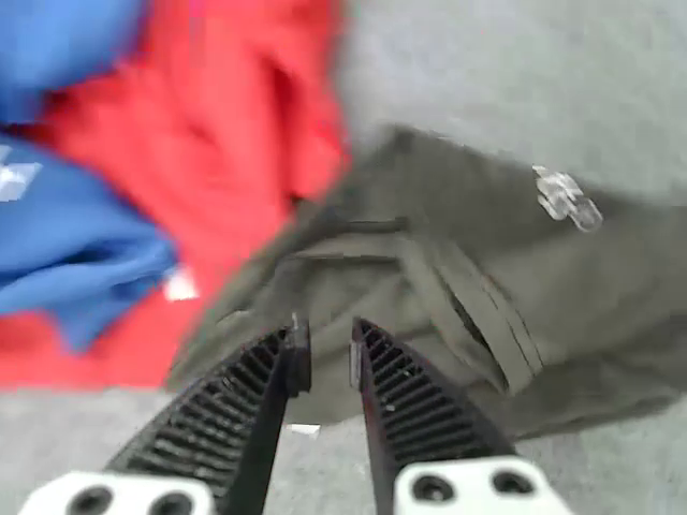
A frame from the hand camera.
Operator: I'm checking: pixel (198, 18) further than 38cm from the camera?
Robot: no
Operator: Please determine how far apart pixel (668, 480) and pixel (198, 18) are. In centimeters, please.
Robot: 32.9cm
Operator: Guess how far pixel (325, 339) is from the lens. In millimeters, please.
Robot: 244mm
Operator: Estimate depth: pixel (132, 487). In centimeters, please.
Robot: 7.2cm
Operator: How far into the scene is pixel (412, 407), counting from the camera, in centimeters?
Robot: 9.6cm
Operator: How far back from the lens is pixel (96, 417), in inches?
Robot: 10.3in
